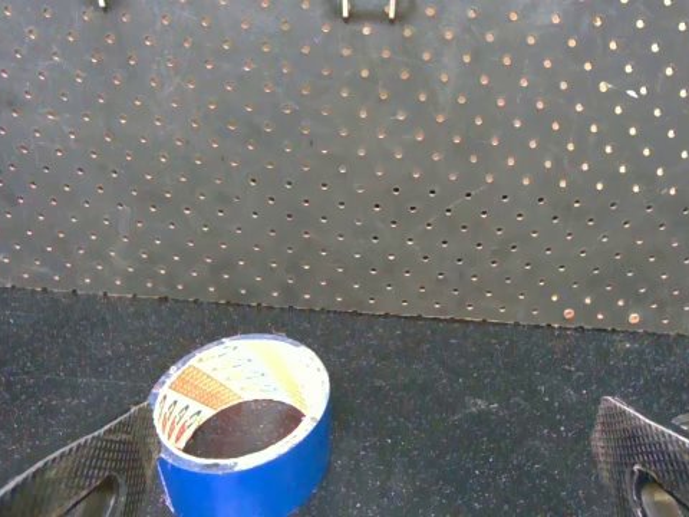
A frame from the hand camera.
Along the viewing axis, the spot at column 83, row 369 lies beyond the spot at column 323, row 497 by 8.4 cm.
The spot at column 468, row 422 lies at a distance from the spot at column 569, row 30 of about 24.6 cm.
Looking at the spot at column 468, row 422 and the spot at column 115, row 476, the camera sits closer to the spot at column 115, row 476.
